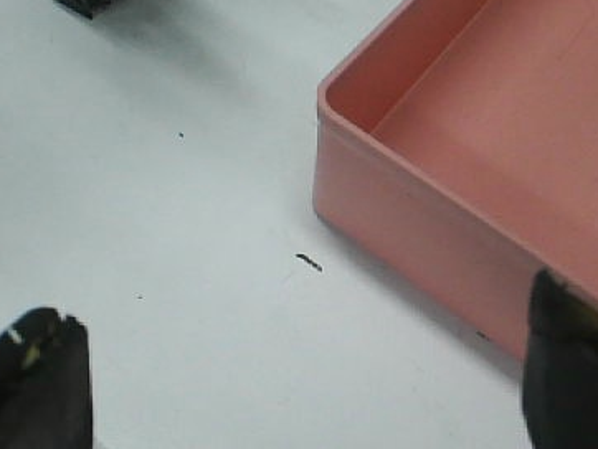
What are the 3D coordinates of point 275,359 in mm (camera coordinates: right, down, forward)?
(-12, 64, 402)

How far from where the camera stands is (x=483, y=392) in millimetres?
408

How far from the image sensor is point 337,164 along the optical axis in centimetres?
37.6

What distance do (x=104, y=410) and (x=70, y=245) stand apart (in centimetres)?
8.5

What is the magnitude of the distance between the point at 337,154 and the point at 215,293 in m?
0.099

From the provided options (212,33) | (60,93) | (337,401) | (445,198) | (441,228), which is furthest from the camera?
(212,33)

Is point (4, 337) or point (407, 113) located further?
point (407, 113)

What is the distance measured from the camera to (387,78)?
424 mm

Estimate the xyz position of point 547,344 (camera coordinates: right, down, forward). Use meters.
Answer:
(0.032, 0.015, 0.107)

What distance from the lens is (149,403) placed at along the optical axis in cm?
38.5

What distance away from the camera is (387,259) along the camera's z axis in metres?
0.422

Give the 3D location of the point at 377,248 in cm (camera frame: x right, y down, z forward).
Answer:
(4.0, 1.2, 41.7)

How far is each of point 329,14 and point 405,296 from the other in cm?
19.2

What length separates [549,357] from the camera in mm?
107

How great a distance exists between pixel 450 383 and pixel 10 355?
13.14 inches

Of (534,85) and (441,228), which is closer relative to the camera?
(441,228)

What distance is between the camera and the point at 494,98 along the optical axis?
48.4cm

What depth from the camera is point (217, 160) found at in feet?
1.469

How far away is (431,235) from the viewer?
0.369 meters

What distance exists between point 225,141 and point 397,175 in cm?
13.7

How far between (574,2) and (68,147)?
1.105ft

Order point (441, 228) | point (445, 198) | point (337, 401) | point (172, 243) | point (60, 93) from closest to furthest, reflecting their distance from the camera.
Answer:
point (445, 198), point (441, 228), point (337, 401), point (172, 243), point (60, 93)

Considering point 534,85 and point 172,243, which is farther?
point 534,85
